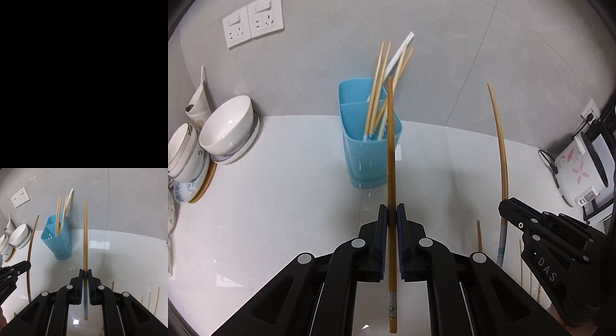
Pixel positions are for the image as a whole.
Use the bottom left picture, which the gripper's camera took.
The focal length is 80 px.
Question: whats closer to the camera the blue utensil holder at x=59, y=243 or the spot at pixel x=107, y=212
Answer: blue utensil holder at x=59, y=243

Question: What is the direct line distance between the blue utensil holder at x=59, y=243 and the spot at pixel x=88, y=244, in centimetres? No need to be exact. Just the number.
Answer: 15

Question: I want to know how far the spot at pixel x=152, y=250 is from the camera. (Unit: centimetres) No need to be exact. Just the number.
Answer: 30

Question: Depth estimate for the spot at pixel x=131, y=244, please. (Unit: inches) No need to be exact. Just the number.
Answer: 13

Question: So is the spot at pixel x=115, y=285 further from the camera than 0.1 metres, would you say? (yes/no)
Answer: Yes.

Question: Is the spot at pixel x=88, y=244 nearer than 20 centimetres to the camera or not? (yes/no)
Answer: No.

